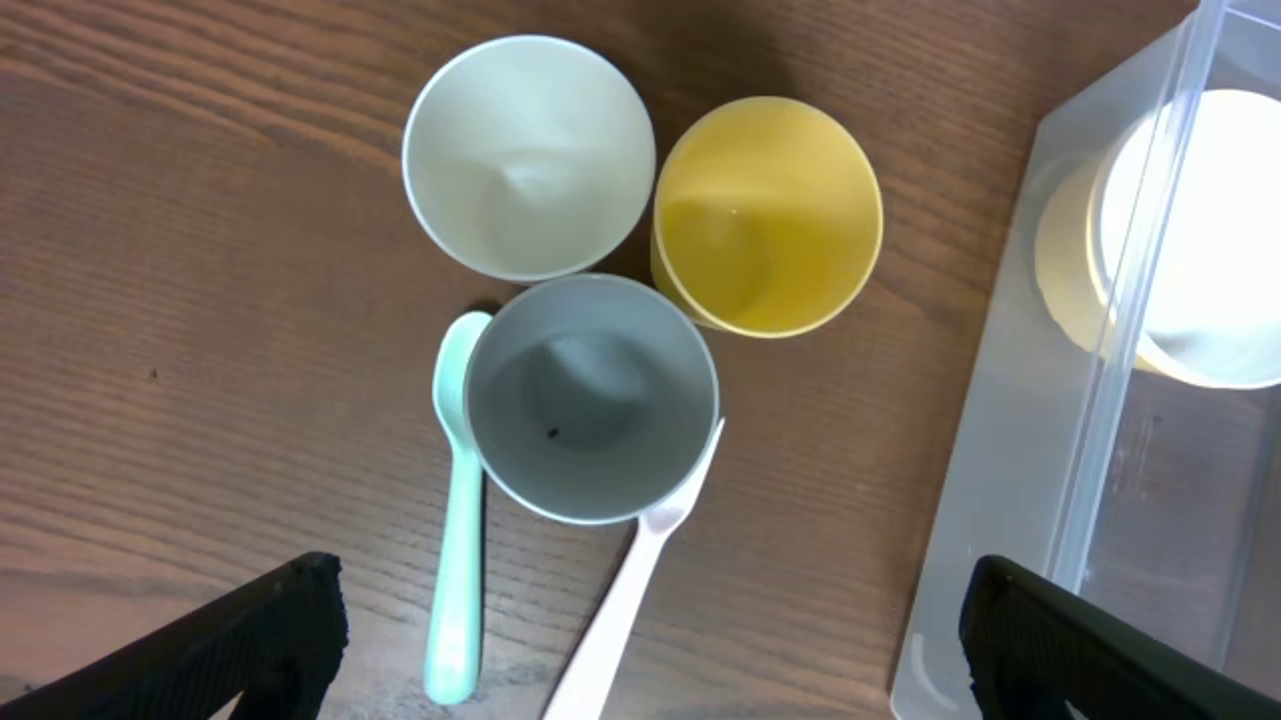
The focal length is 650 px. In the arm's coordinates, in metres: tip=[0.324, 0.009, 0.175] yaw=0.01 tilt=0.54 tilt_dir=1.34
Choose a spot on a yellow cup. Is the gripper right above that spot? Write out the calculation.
Yellow cup: at (767, 201)
Where the gripper would land: (589, 483)
Error right in the image ≈ 0.075 m
Error up in the image ≈ 0.113 m
Image right, in the arm's axes = (cos(yaw), sin(yaw)) = (cos(0.01), sin(0.01)) = (1.000, 0.010)
Image up, in the arm's axes = (-sin(yaw), cos(yaw)) = (-0.010, 1.000)
Move = error right · image right + error up · image up = 0.075 · (1.000, 0.010) + 0.113 · (-0.010, 1.000) = (0.074, 0.114) m
New position = tip + move = (0.324, 0.009) + (0.074, 0.114) = (0.398, 0.123) m
Length of the move = √(0.074² + 0.114²) = 0.136 m
Lined up (within 0.02 m)? 0.136 ≥ 0.02, so no
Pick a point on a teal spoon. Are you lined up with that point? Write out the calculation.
Teal spoon: at (451, 663)
Where the gripper would land: (589, 483)
Error right in the image ≈ -0.052 m
Error up in the image ≈ -0.079 m
Image right, in the arm's axes = (cos(yaw), sin(yaw)) = (cos(0.01), sin(0.01)) = (1.000, 0.010)
Image up, in the arm's axes = (-sin(yaw), cos(yaw)) = (-0.010, 1.000)
Move = error right · image right + error up · image up = -0.052 · (1.000, 0.010) + (-0.079) · (-0.010, 1.000) = (-0.051, -0.080) m
New position = tip + move = (0.324, 0.009) + (-0.051, -0.080) = (0.273, -0.071) m
Length of the move = √((-0.051)² + (-0.080)²) = 0.095 m
Lined up (within 0.02 m)? 0.095 ≥ 0.02, so no
